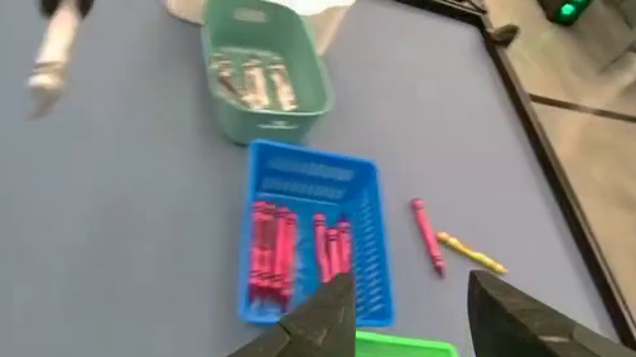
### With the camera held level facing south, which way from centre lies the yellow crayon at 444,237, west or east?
west

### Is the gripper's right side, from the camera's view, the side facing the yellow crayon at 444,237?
yes

